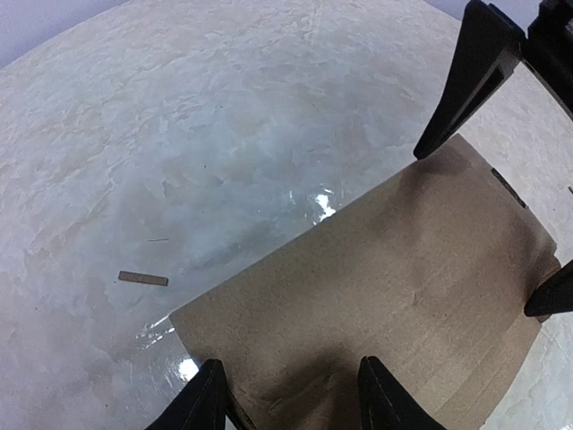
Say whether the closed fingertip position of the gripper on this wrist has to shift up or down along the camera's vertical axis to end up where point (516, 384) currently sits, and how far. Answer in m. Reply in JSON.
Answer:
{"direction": "down", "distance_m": 0.057}

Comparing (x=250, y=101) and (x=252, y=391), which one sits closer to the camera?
(x=252, y=391)

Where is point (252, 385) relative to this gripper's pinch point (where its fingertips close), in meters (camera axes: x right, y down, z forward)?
(-0.013, 0.006, 0.000)

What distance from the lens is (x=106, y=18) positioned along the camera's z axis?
12.45 inches

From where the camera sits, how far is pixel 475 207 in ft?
0.46

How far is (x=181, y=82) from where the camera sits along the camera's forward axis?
9.72 inches

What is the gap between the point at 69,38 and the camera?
290mm

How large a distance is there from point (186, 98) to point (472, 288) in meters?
0.24

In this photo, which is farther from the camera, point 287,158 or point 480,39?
point 287,158

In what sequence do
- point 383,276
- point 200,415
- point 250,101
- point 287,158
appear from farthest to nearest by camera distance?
point 250,101 → point 287,158 → point 383,276 → point 200,415

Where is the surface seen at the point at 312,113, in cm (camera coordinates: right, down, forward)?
(2.0, -8.0, 23.9)

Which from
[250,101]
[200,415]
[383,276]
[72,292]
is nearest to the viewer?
[200,415]

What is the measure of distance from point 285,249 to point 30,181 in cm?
20.8

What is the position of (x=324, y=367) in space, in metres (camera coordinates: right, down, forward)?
(0.013, 0.052, 0.099)

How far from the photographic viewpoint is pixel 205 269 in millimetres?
169

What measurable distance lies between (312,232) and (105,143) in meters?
0.18

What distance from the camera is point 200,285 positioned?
0.16 m

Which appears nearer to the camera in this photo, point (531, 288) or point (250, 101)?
point (531, 288)

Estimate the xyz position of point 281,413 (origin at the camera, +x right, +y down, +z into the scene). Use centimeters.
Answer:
(-0.2, 6.5, 9.1)

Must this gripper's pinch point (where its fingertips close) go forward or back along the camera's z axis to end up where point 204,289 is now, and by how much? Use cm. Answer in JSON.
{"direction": "forward", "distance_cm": 6.8}

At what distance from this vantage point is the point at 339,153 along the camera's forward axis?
22.0cm

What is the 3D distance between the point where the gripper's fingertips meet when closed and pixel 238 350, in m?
0.02

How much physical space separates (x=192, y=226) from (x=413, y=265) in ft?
0.40

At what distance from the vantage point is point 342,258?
0.393ft

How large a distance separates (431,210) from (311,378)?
3.52 inches

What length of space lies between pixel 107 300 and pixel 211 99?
168 millimetres

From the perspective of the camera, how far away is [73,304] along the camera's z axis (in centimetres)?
14.8
